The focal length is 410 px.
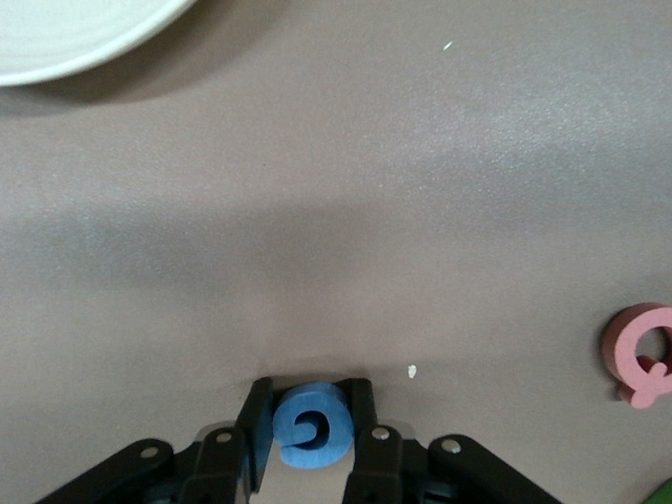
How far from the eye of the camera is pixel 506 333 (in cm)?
15.1

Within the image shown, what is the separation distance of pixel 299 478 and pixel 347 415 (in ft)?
0.133

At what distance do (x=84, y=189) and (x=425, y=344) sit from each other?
13.8cm

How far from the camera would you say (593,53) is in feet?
0.444

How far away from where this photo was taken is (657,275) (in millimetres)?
146

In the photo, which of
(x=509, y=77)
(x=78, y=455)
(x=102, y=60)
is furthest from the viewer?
(x=78, y=455)

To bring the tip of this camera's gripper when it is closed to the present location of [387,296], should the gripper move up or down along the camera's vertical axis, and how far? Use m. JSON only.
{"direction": "up", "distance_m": 0.044}

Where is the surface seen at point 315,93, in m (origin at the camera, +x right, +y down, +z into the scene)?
(-0.008, -0.055, 0.140)

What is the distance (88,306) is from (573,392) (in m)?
0.188

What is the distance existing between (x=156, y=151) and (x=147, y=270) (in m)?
0.044

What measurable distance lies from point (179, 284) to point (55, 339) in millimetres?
55

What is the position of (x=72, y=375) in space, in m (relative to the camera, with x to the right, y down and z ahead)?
(-0.104, 0.048, 0.158)

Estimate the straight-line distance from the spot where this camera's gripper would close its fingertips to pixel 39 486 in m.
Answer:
0.117

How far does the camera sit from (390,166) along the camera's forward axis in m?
0.143

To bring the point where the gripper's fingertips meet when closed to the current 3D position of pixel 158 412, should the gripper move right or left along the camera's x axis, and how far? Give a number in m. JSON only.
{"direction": "left", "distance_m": 0.060}

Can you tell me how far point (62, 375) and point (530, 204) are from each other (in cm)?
18.9

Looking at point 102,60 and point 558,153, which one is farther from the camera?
point 558,153

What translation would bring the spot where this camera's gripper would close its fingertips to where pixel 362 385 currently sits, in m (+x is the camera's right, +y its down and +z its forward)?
(0.020, -0.011, -0.014)

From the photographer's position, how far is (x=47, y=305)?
0.504 feet

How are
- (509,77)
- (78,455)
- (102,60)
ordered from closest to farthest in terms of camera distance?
(102,60)
(509,77)
(78,455)

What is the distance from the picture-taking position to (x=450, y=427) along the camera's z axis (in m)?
0.157

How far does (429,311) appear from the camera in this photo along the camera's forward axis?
0.150 metres

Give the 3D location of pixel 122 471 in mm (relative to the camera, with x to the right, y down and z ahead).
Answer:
(-54, 54, 100)

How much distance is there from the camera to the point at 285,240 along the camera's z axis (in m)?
0.148

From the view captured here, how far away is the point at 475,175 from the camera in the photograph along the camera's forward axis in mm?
143

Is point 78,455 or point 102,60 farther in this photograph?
point 78,455
